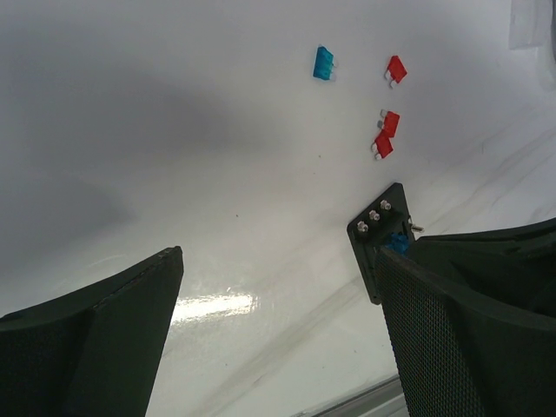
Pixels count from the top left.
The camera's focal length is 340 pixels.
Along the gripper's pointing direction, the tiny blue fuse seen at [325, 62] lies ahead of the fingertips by 13cm.
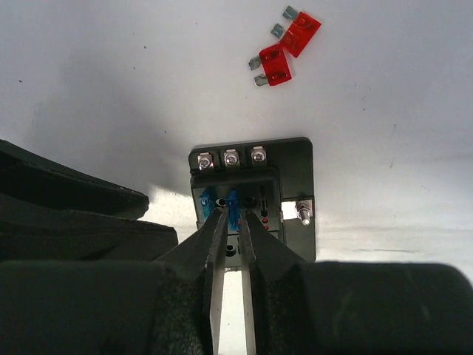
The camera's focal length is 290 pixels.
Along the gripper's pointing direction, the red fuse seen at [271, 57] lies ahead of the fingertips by 6cm.
